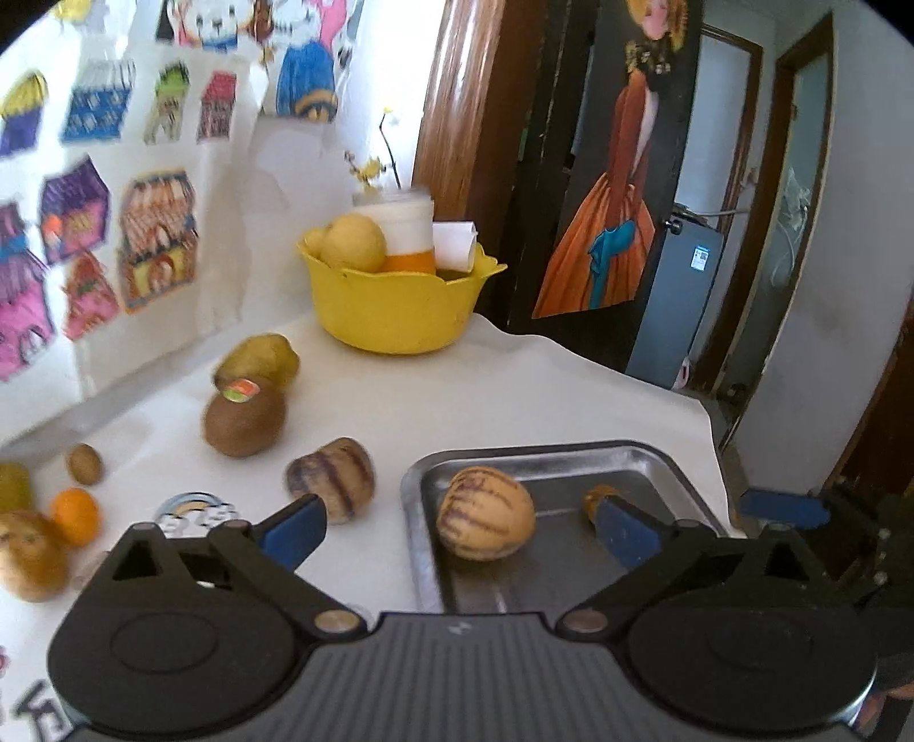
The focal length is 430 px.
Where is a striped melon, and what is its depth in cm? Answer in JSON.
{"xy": [486, 513], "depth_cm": 20.4}
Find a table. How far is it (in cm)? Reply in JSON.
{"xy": [514, 388], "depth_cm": 40.5}
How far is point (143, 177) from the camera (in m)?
0.212
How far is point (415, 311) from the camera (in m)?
0.369
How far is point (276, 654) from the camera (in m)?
0.048
